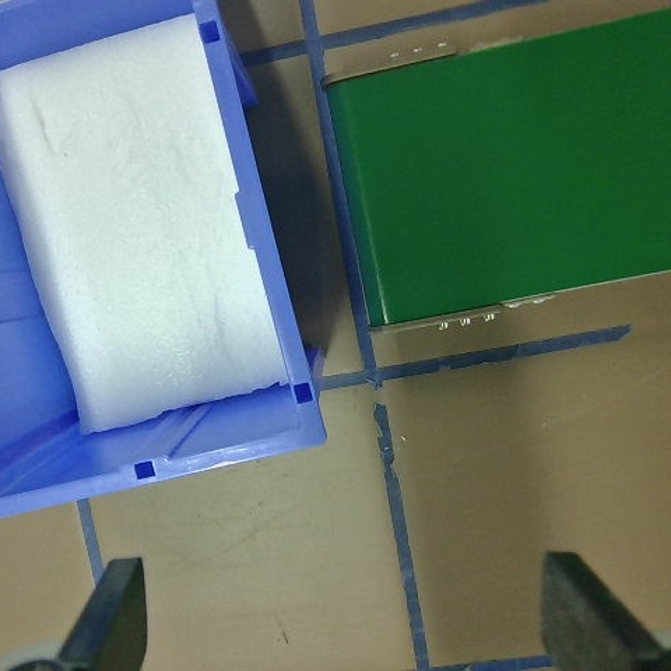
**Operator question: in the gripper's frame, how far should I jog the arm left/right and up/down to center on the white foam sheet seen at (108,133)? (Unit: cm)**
left: 14cm, up: 16cm

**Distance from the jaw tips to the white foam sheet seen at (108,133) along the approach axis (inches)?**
12in

